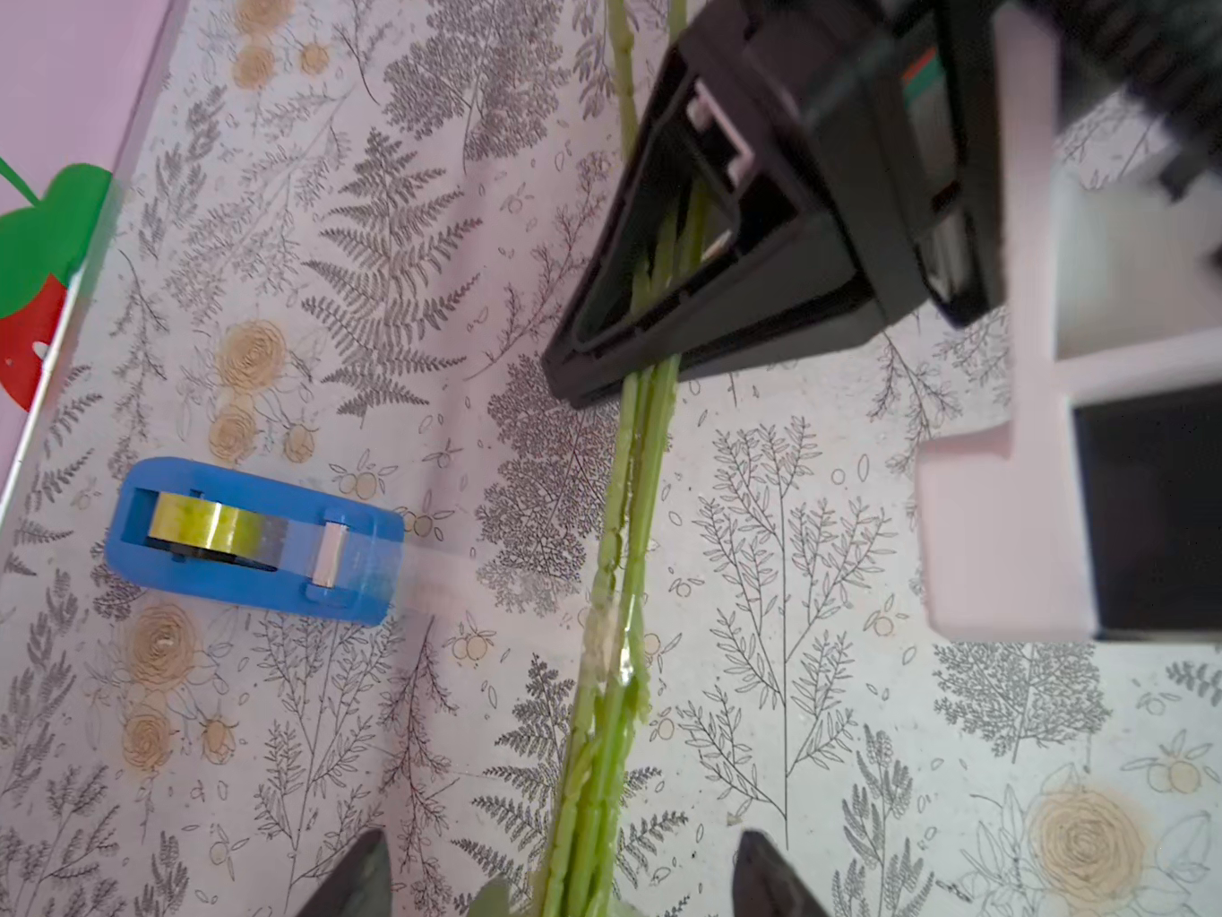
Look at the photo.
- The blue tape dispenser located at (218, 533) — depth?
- about 9.6 in
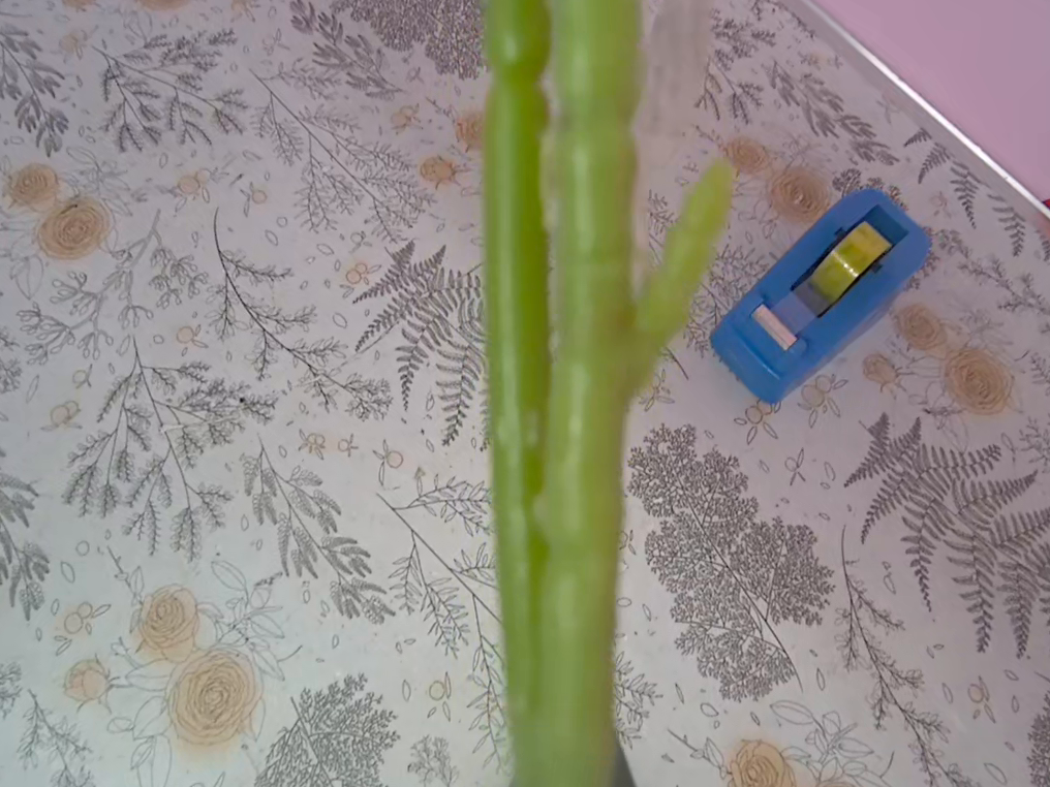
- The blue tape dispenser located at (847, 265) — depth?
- about 14.3 in
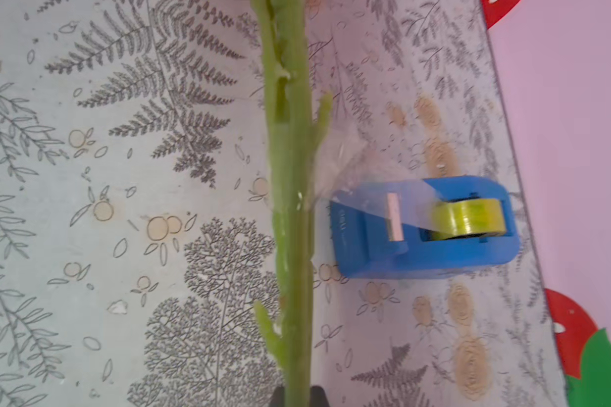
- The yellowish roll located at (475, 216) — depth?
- about 7.6 in
